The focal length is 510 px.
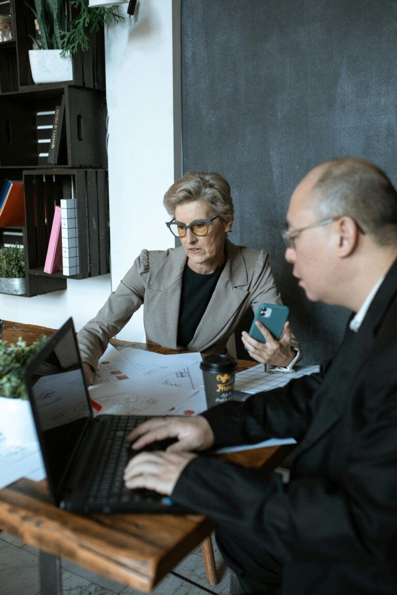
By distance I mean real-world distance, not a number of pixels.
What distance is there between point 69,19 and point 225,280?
1.86 metres

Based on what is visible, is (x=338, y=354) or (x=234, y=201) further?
(x=234, y=201)

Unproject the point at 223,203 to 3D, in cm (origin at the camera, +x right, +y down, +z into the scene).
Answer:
(9, -36, 196)

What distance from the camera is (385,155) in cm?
232

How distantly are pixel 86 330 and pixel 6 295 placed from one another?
93.8 inches

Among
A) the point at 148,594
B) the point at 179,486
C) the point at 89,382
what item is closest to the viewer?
the point at 179,486

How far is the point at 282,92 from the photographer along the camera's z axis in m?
2.52

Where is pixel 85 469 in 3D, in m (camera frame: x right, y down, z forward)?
(-0.22, 0.33, 0.98)

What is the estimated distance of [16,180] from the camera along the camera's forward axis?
3486 mm

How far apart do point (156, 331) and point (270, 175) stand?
3.58 ft

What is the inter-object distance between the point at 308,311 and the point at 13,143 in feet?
7.05

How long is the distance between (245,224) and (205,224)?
0.85 metres

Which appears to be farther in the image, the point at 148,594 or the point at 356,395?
the point at 148,594

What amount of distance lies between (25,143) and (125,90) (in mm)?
883

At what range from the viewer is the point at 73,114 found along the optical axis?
290 centimetres

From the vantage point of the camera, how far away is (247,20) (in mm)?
2559

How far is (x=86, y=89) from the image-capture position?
2977 millimetres

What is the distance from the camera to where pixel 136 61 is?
2826 millimetres

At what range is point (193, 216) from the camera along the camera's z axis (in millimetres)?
1946

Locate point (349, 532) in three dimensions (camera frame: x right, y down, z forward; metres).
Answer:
(0.23, 0.36, 0.78)

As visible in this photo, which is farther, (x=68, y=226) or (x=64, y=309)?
(x=64, y=309)

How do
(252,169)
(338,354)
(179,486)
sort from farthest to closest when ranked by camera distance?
(252,169) → (338,354) → (179,486)

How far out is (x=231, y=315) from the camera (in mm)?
2018
